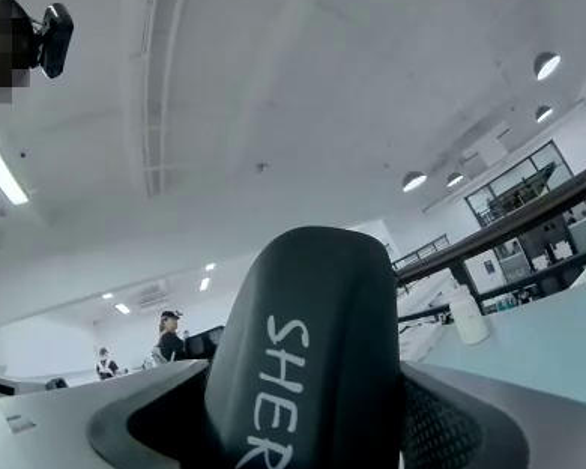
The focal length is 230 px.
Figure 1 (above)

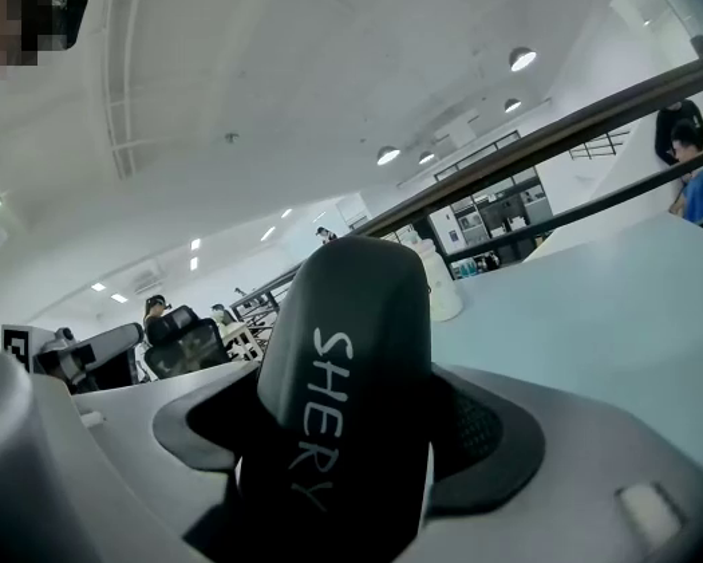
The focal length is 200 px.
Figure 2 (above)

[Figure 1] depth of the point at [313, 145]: 4.09 m
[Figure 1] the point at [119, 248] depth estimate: 2.88 m
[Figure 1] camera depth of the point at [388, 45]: 2.61 m
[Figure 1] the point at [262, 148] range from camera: 3.69 m
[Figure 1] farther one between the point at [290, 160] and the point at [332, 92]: the point at [290, 160]
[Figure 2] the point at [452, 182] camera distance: 0.50 m
